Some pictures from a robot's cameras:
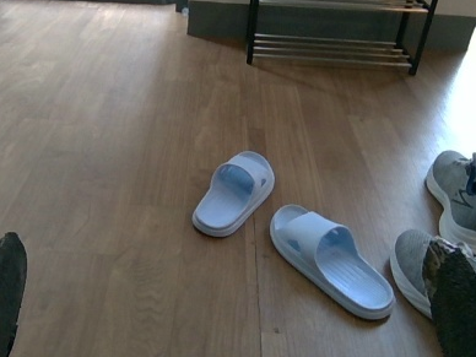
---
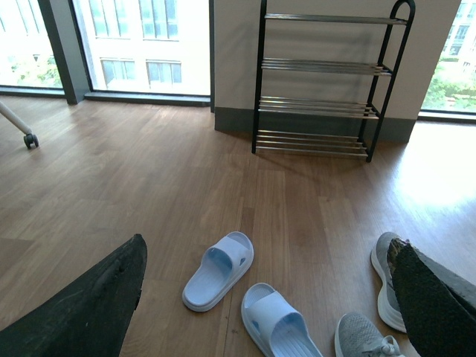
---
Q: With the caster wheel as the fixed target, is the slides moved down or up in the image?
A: up
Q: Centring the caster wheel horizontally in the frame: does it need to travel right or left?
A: right
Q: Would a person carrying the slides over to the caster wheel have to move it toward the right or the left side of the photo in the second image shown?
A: left
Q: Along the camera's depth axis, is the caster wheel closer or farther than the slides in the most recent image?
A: farther
